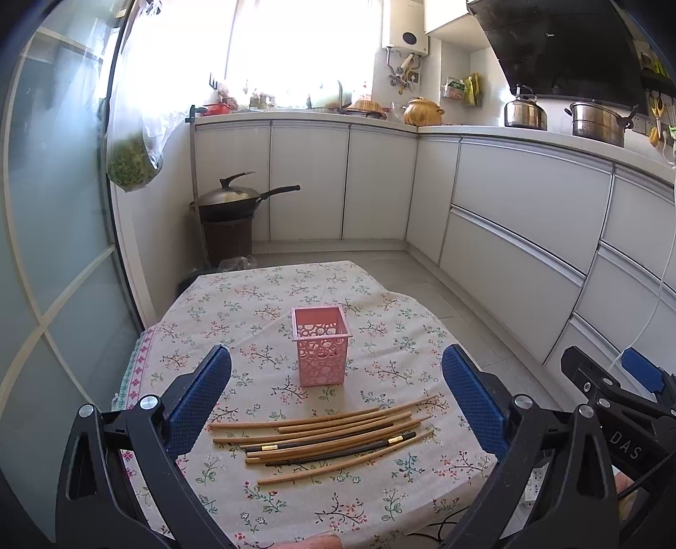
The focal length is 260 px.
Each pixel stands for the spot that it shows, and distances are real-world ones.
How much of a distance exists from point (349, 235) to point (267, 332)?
3.564ft

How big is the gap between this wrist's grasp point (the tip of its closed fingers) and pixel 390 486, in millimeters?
242

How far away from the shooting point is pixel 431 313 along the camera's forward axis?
0.564 m

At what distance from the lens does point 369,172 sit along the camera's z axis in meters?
1.322

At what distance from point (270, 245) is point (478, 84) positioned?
1.769m

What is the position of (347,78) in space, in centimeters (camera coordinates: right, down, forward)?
(6.8, -144.9, 151.4)

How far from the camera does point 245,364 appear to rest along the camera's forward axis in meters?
0.395

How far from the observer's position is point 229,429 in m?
0.281

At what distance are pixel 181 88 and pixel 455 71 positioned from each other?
1.719 metres

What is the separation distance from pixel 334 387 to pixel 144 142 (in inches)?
18.50

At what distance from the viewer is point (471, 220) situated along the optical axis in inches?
38.14

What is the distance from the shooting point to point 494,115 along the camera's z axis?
122.6cm

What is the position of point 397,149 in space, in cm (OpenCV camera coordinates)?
(32.7, -69.3, 128.7)

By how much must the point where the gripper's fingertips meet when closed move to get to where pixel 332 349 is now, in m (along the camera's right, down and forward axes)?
(-0.007, 0.064, 0.212)

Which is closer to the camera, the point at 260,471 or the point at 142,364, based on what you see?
the point at 260,471

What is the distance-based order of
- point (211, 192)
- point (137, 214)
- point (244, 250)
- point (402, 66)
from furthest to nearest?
point (402, 66) > point (244, 250) > point (211, 192) > point (137, 214)

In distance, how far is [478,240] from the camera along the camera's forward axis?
0.940 m

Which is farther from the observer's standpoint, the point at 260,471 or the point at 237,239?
the point at 237,239

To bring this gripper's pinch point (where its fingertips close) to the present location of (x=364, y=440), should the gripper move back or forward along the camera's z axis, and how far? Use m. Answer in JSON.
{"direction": "forward", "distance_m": 0.157}

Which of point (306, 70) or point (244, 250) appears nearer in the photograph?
point (244, 250)

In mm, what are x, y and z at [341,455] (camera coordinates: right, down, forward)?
(4, 224, 267)

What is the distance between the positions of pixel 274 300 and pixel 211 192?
740 millimetres

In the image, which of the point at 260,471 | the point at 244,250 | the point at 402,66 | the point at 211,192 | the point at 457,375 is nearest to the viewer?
the point at 457,375

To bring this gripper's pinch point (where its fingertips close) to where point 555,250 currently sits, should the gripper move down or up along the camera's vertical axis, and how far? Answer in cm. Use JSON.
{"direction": "up", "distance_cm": 11.0}

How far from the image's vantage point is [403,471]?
0.800ft

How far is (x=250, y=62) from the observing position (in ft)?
4.406

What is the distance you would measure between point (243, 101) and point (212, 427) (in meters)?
1.903
